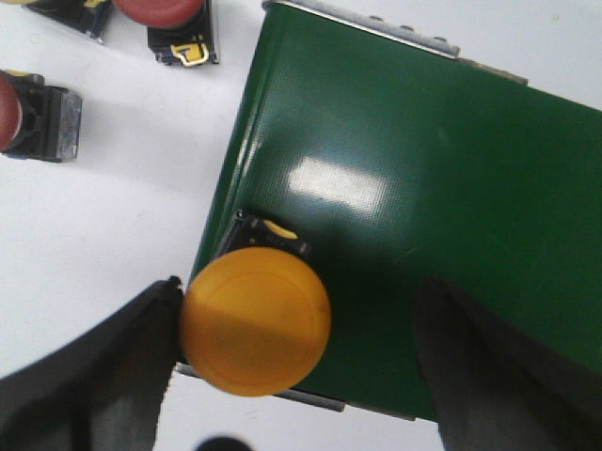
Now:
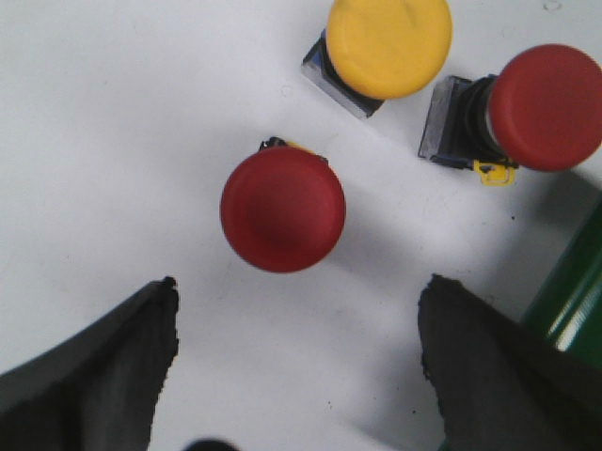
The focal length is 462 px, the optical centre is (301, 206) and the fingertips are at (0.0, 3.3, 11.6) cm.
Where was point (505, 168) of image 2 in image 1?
[198, 45]
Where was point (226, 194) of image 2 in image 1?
out of view
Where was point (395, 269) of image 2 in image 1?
[177, 167]
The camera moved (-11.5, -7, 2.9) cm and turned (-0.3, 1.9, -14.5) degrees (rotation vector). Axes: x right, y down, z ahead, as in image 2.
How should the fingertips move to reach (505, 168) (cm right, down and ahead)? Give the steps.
In image 1: (198, 45)
Lens distortion: small
Corrected for the turn = (198, 45) rotated by (0.3, -1.9, 14.5) degrees = (226, 18)
Shift in x = 226 - 505 = -279 px
Pixels from centre = 226 - 301 = -75 px
Depth = (focal length · move right - pixels from centre · move ahead) / shift = (462 · (-11.5) - (-75) · 2.9) / (-279) = (-5313 - (-217.5)) / (-279) = -5095.5 / (-279) = 18.3 cm
Right of the camera = (x - centre x) · depth / focal length = (505 - 301) · 18.3 / 462 = 8.1 cm
Down from the camera = (y - centre y) · depth / focal length = (168 - 206) · 18.3 / 462 = -1.5 cm
Offset = (right, down, depth) - fingertips = (8.1, -1.5, 18.3) - (0.0, 3.3, 11.6) = (8.1, -4.8, 6.7) cm
Would closing now pinch that exact spot? no
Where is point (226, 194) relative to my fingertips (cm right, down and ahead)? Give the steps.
In image 1: out of view, so can't triangulate
Estimated depth ≈ 13.9 cm
Right of the camera = (x - centre x) · depth / focal length = (226 - 301) · 13.9 / 462 = -2.3 cm
Down from the camera = (y - centre y) · depth / focal length = (194 - 206) · 13.9 / 462 = -0.4 cm
Offset = (right, down, depth) - fingertips = (-2.3, -0.4, 13.9) - (0.0, 3.3, 11.6) = (-2.3, -3.7, 2.3) cm
Would closing now pinch that exact spot? no
